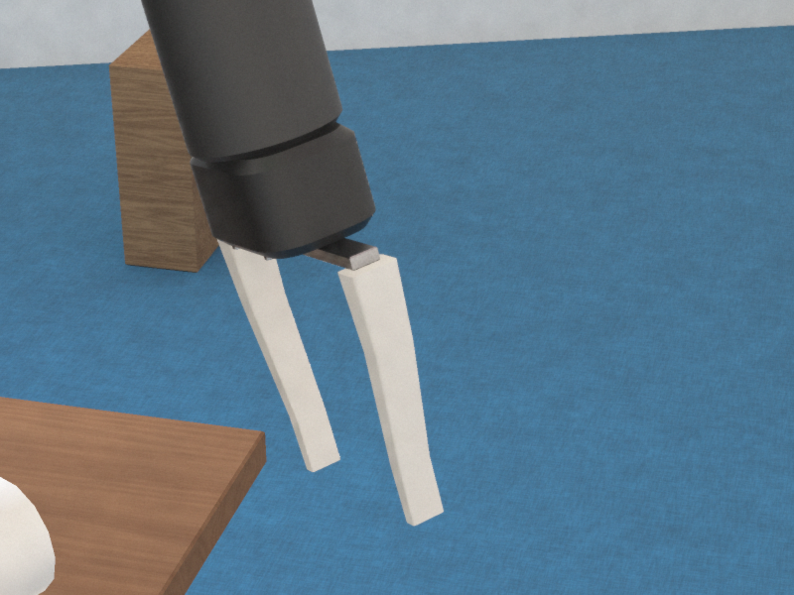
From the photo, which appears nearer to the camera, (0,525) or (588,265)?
(0,525)

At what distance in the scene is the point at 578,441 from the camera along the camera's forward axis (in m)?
2.844

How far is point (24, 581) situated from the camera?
1191 millimetres

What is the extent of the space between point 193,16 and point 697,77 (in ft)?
11.174

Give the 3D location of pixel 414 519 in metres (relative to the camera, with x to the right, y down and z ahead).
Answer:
(0.007, 0.095, 0.853)

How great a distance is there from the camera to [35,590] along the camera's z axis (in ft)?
3.960

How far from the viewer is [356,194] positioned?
0.832m

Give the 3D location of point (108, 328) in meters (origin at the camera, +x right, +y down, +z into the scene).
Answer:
(-0.458, 0.050, 3.166)

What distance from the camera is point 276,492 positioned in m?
2.735

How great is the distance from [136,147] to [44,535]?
210.7 cm

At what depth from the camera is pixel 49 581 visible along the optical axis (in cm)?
121.1

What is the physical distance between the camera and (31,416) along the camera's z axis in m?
1.537

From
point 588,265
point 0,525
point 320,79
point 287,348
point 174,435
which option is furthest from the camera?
point 588,265

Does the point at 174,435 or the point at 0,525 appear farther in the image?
the point at 174,435

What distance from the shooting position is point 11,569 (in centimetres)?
118.1

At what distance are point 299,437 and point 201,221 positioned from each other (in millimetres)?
2410

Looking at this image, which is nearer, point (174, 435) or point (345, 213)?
point (345, 213)

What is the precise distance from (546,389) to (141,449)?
154.3cm

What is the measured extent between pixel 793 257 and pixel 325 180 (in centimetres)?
263.8

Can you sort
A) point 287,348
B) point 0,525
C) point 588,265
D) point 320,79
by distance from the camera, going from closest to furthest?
point 320,79, point 287,348, point 0,525, point 588,265

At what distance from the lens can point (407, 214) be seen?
3.537 m

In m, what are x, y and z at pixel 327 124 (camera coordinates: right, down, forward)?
(-0.029, -0.072, 0.832)

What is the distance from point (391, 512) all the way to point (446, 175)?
1.132 meters
